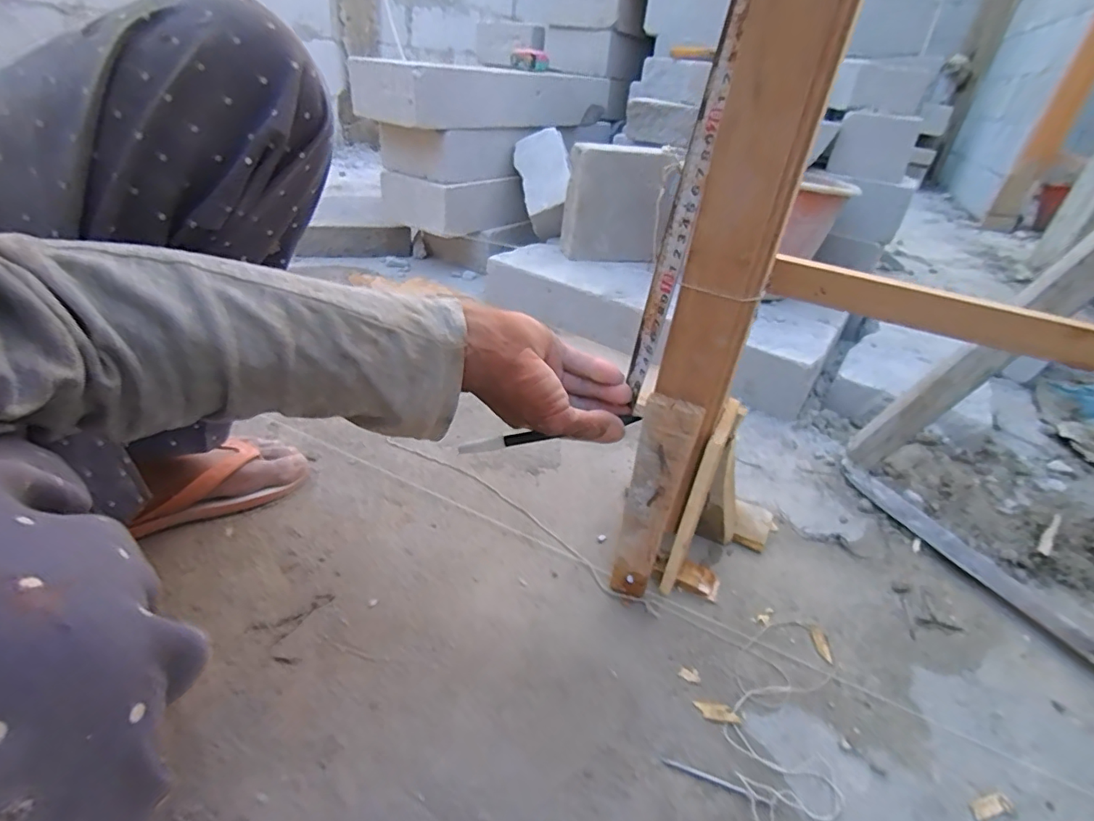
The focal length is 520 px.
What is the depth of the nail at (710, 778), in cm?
37.2
